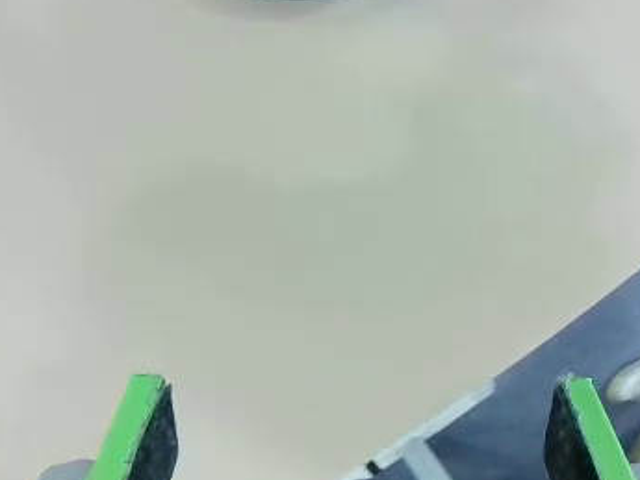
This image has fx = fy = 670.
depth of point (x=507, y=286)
The depth is 14.7 in.
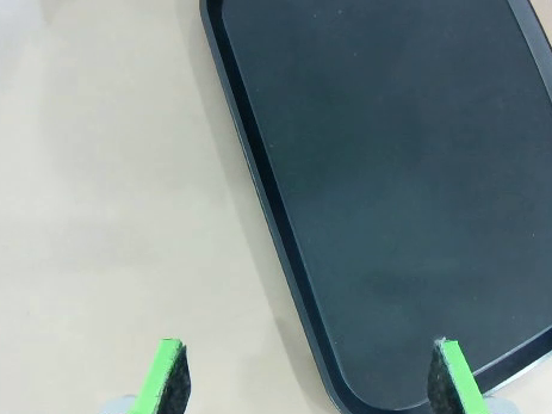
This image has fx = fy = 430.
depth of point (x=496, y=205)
The depth is 10.8 in.
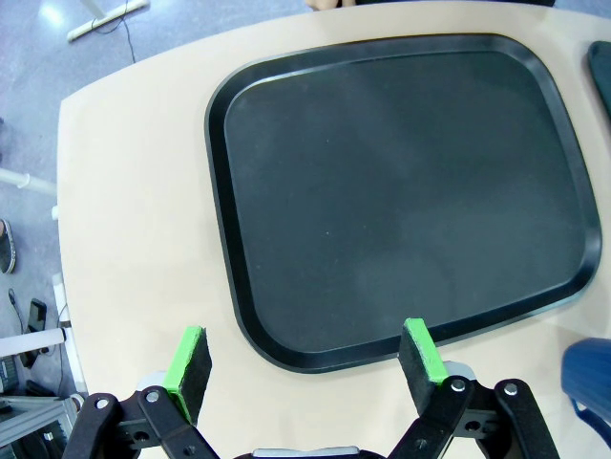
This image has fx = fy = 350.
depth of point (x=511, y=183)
The depth is 10.5 in.
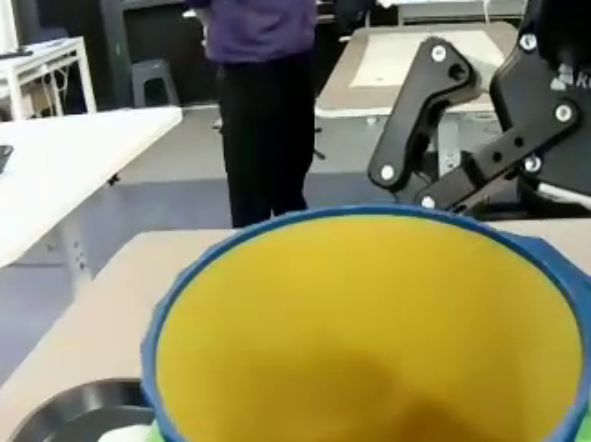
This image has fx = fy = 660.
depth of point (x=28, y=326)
The depth is 88.0 in.
